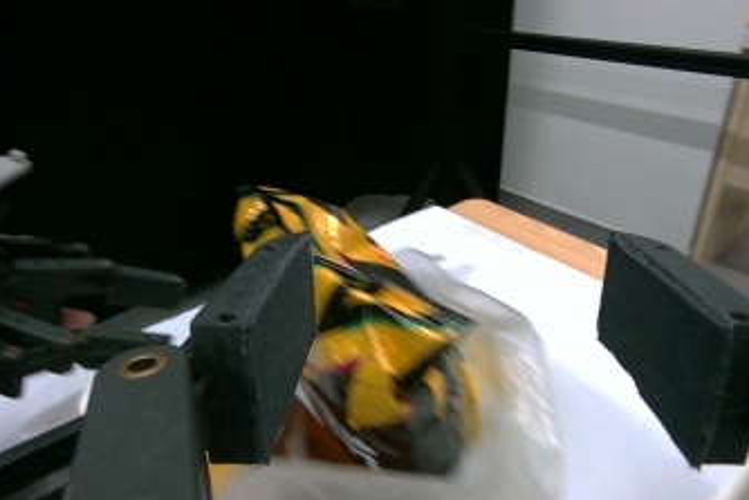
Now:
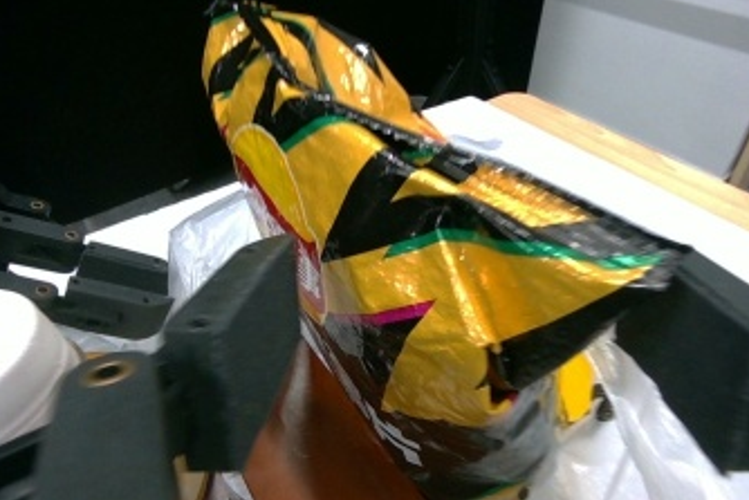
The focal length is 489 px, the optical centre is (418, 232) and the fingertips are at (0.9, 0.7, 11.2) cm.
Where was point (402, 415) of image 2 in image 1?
[360, 427]
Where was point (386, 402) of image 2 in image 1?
[350, 419]
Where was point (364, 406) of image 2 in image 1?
[340, 432]
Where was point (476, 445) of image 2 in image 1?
[405, 440]
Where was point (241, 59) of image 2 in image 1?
[259, 221]
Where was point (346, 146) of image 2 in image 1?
[320, 278]
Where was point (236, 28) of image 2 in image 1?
[257, 205]
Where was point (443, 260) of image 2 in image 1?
[368, 334]
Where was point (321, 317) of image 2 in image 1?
[316, 376]
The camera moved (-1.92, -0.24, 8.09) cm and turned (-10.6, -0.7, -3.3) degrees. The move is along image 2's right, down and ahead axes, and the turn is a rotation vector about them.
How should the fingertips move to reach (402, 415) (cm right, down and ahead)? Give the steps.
Same point in image 1: (360, 427)
Lens distortion: small
With the camera's turn undone = (360, 427) rotated by (10.6, 0.7, 3.3) degrees = (361, 325)
Shift in y = 325 - 415 = -90 px
Pixels from centre = 325 - 232 = 93 px
Depth = (focal length · move down - pixels from centre · move ahead) / shift = (489 · (-0.24) - 93 · 8.09) / (-90) = (-117.36 - 752.37) / (-90) = -869.73 / (-90) = 9.7 cm
Right of the camera = (x - centre x) · depth / focal length = (402 - 418) · 9.7 / 489 = -0.3 cm
Down from the camera = (y - centre y) · depth / focal length = (415 - 232) · 9.7 / 489 = 3.6 cm
Offset = (right, down, depth) - fingertips = (-0.3, 3.6, 9.7) - (0.9, 0.7, 11.2) = (-1.2, 2.9, -1.5) cm
Would the fingertips close on that exact spot? no
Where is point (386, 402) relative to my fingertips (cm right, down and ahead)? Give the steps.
Same point in image 1: (350, 419)
Lens distortion: small
With the camera's turn undone = (350, 419) rotated by (10.6, 0.7, 3.3) degrees = (352, 317)
Shift in y = 317 - 402 = -85 px
Pixels from centre = 317 - 232 = 85 px
Depth = (focal length · move down - pixels from centre · move ahead) / shift = (489 · (-0.24) - 85 · 8.09) / (-85) = (-117.36 - 687.65) / (-85) = -805.01 / (-85) = 9.5 cm
Right of the camera = (x - centre x) · depth / focal length = (386 - 418) · 9.5 / 489 = -0.6 cm
Down from the camera = (y - centre y) · depth / focal length = (402 - 232) · 9.5 / 489 = 3.3 cm
Offset = (right, down, depth) - fingertips = (-0.6, 3.3, 9.5) - (0.9, 0.7, 11.2) = (-1.5, 2.6, -1.7) cm
Would the fingertips close on that exact spot? no
